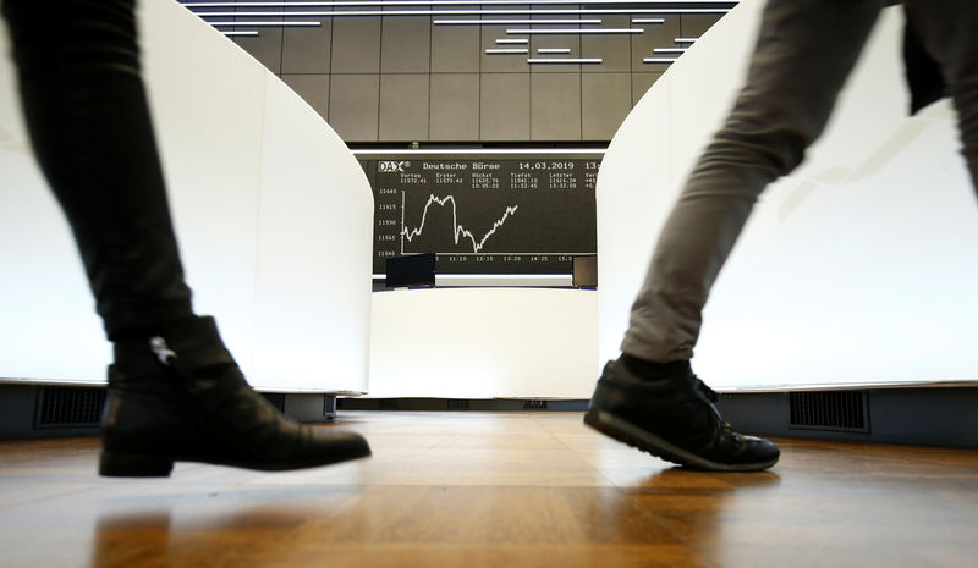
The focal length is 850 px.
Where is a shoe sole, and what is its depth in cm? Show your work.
Pixel: (168, 463)
Edges: (99, 466), (368, 456)
Span in pixels = √((368 - 99)² + (466 - 456)²) = 269 px
True span ≈ 28.0 cm
Depth = focal length · true span / span in pixels = 850 · 28.0 / 269 = 88.5 cm
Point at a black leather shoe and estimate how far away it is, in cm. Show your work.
Pixel: (202, 413)
Edges: (109, 389), (368, 455)
Span in pixels = √((368 - 109)² + (455 - 389)²) = 267 px
True span ≈ 28.0 cm
Depth = focal length · true span / span in pixels = 850 · 28.0 / 267 = 89.1 cm
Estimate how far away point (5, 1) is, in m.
0.834
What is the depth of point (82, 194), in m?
0.860
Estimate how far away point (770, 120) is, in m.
1.053
